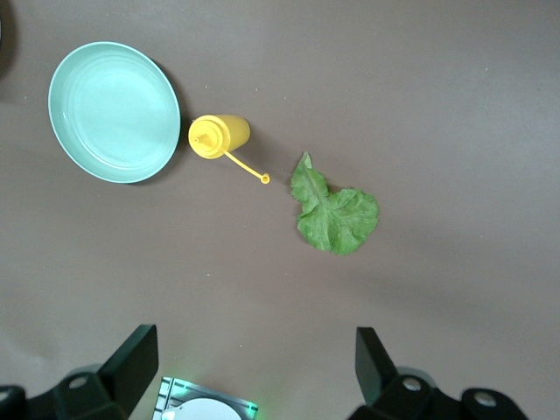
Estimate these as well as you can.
Query: Under the rule 'ignore the yellow squeeze bottle at x=214, y=135 unless it is the farther of it and the green lettuce leaf from the lens', is the yellow squeeze bottle at x=214, y=135 ignored?
Result: yes
Query: Suppose the camera were aimed squarely at the yellow squeeze bottle at x=214, y=135. Which way, left or right, should it pan to center the green lettuce leaf?
Result: right
Query: If the wrist camera were remounted upside down, on which side of the gripper would the green lettuce leaf show up in its photos, left or right?
Result: left
Query: If the image gets a direction arrow showing which way the yellow squeeze bottle at x=214, y=135 must move to reach the gripper, does it point right or left?
Result: right
Query: Making a collage where they overlap and the real depth order is kept, which of the green lettuce leaf or the yellow squeeze bottle at x=214, y=135 goes behind?
Result: the green lettuce leaf
